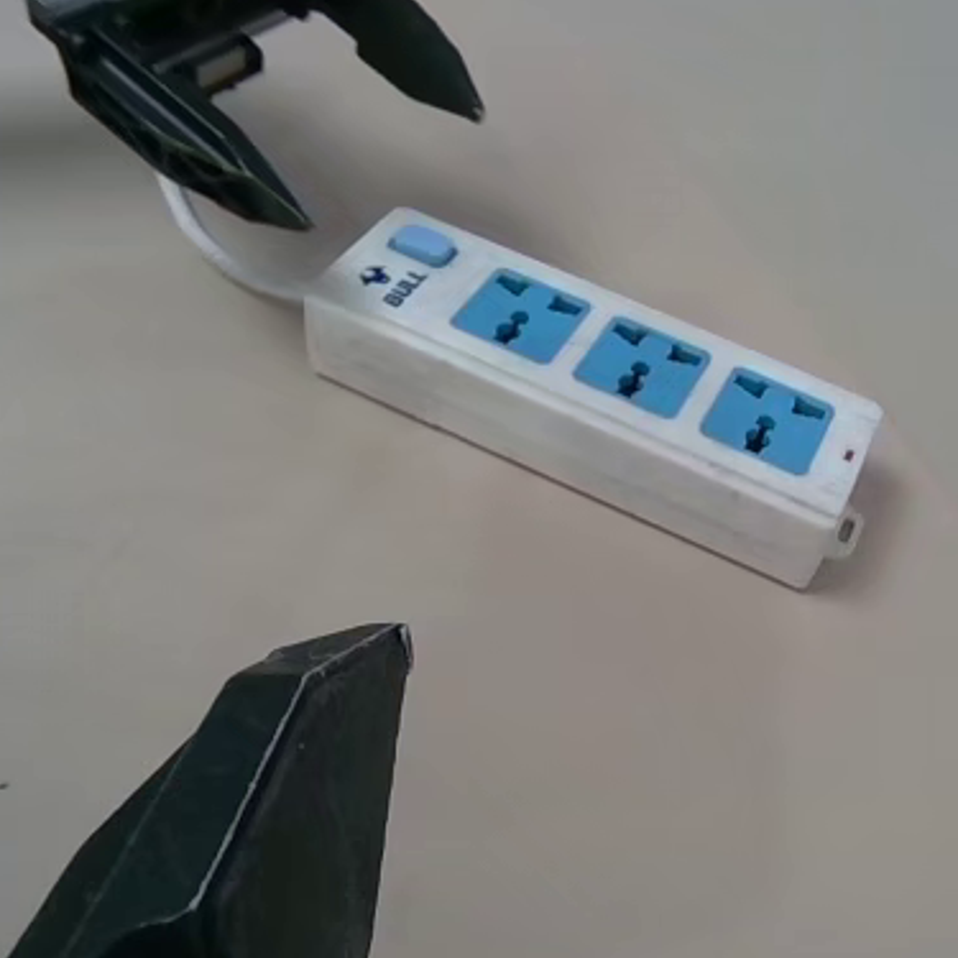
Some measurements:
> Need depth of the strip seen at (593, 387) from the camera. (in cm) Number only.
31.2
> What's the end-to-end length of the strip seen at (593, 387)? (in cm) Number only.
18.0
